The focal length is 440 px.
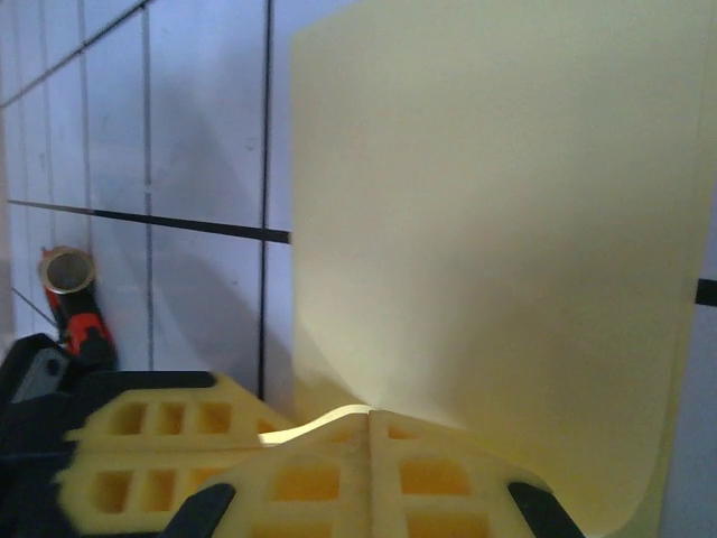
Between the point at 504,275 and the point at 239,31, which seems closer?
the point at 504,275

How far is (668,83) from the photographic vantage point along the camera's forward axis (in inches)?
2.73

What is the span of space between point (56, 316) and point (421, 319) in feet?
0.927

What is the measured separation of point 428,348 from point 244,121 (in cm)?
10.1

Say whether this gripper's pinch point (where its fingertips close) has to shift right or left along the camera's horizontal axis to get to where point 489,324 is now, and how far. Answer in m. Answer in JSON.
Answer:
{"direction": "right", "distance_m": 0.026}

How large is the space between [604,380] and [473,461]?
3.0 centimetres

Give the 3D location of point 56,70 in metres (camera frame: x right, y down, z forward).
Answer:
(-0.220, -0.148, 0.319)

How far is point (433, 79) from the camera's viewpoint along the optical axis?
99mm

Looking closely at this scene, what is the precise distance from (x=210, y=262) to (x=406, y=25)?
11.5 centimetres

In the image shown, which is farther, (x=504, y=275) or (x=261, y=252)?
(x=261, y=252)

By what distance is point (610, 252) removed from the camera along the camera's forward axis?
0.077m

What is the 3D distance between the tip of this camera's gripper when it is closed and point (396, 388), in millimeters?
22

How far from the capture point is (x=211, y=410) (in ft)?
0.422

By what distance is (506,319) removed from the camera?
0.298ft

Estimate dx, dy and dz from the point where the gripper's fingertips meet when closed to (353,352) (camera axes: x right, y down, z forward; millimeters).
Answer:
(-3, -13, 30)

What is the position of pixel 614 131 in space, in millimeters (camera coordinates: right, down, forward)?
(44, -24, 75)

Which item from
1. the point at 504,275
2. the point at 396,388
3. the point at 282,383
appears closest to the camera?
the point at 504,275

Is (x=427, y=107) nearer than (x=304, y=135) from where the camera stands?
Yes

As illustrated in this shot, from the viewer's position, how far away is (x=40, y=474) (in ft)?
0.369

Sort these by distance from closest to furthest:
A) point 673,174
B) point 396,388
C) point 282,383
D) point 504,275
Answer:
1. point 673,174
2. point 504,275
3. point 396,388
4. point 282,383

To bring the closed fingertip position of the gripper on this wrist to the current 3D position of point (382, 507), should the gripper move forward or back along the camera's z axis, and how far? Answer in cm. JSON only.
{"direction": "back", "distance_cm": 3.5}

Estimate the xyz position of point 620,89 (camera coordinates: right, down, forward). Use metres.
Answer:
(0.044, -0.031, 0.074)

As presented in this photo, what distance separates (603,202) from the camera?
0.077 meters

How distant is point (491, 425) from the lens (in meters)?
0.095

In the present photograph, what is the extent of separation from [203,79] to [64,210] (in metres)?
0.227

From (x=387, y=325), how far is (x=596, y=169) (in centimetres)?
5.9

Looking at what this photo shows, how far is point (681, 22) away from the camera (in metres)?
0.068
